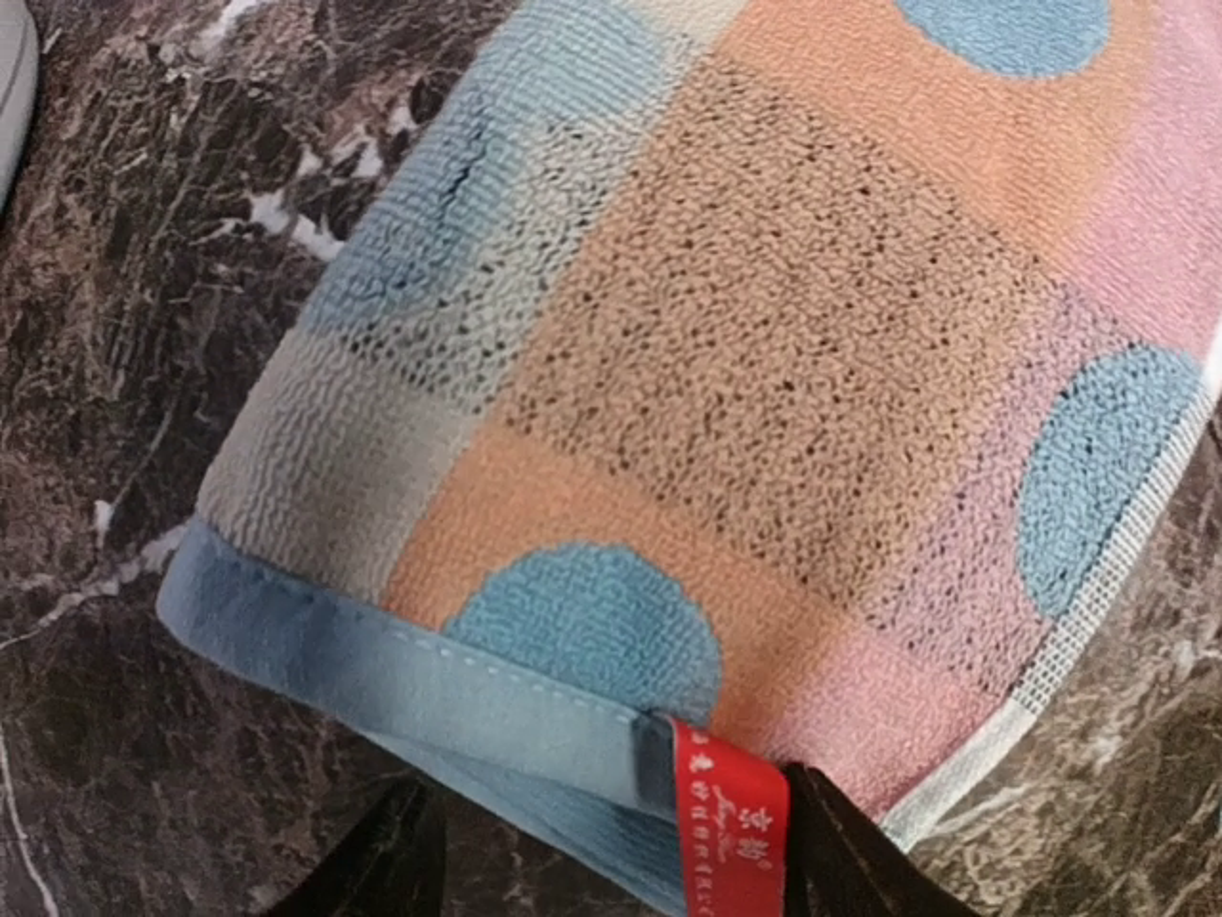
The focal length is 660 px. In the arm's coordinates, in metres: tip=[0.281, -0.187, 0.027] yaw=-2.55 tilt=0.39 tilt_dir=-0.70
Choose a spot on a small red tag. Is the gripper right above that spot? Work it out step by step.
Small red tag: at (732, 793)
Where the gripper would land: (610, 808)
Gap right in the picture ~ 0.018 m
Gap up in the picture ~ 0.009 m
Picture right, in the arm's axes = (cos(yaw), sin(yaw)) = (cos(-2.55), sin(-2.55)) = (-0.830, -0.558)
Picture up, in the arm's axes = (-sin(yaw), cos(yaw)) = (0.558, -0.830)
Move = gap right * picture right + gap up * picture up = 0.018 * (-0.830, -0.558) + 0.009 * (0.558, -0.830) = (-0.010, -0.018) m
Goal = tip + move = (0.281, -0.187) + (-0.010, -0.018) = (0.271, -0.205) m
Length of the move = sqrt((-0.010)**2 + (-0.018)**2) = 0.021 m
Lined up (within 0.02 m)? 0.021 >= 0.02, so no
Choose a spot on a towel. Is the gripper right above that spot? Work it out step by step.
Towel: at (753, 381)
Where the gripper would land: (610, 808)
Gap right in the picture ~ 0.020 m
Gap up in the picture ~ 0.065 m
Picture right, in the arm's axes = (cos(yaw), sin(yaw)) = (cos(-2.55), sin(-2.55)) = (-0.830, -0.558)
Picture up, in the arm's axes = (-sin(yaw), cos(yaw)) = (0.558, -0.830)
Move = gap right * picture right + gap up * picture up = 0.020 * (-0.830, -0.558) + 0.065 * (0.558, -0.830) = (0.020, -0.065) m
Goal = tip + move = (0.281, -0.187) + (0.020, -0.065) = (0.301, -0.252) m
Length of the move = sqrt(0.020**2 + (-0.065)**2) = 0.068 m
Lined up (within 0.02 m)? 0.068 >= 0.02, so no
